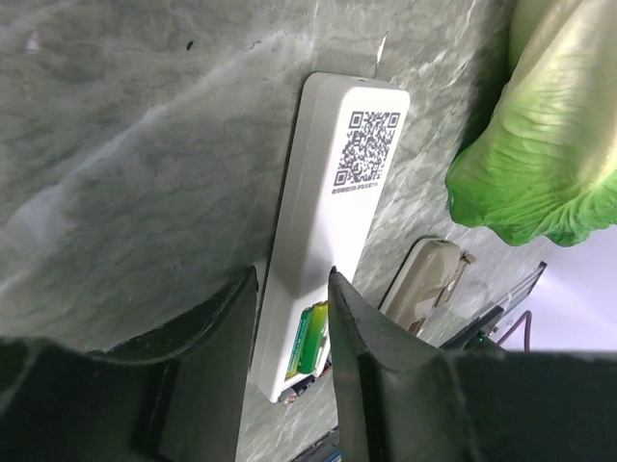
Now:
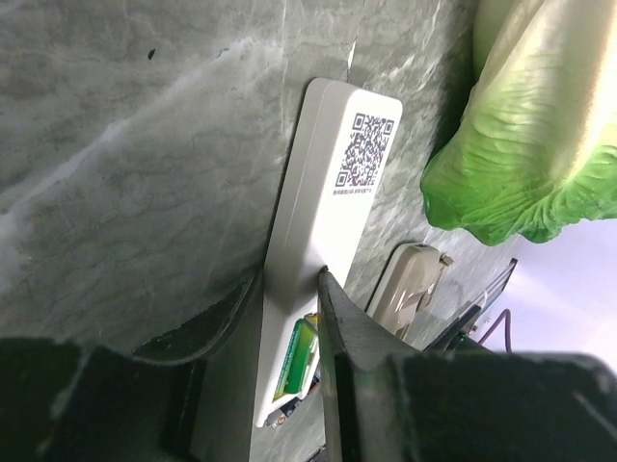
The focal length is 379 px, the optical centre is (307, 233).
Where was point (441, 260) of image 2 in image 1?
[463, 257]
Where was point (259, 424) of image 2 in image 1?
[273, 400]
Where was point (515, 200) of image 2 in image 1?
[541, 201]
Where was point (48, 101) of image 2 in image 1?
[97, 86]
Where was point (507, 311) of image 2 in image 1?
[528, 312]
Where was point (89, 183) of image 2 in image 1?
[128, 161]
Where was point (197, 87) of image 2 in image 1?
[230, 76]
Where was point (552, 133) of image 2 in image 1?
[583, 135]
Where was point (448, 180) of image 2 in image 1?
[474, 177]
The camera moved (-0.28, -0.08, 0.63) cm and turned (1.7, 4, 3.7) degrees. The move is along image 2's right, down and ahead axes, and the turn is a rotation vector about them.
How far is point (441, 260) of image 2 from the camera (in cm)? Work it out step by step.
Match in image 1: (463, 257)
Lens distortion: small
With the camera's turn undone = (463, 257) rotated by (-1.7, -4, -3.7) degrees = (435, 258)
Disparity in x = 435 - 441 = -6 px, too small to triangulate
Depth ≈ 33.2 cm
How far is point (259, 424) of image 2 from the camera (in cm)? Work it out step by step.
Match in image 1: (273, 400)
Lens distortion: small
With the camera's turn undone = (273, 400) rotated by (-1.7, -4, -3.7) degrees = (257, 418)
Disparity in y = 418 - 424 = -6 px, too small to triangulate
Depth ≈ 17.2 cm
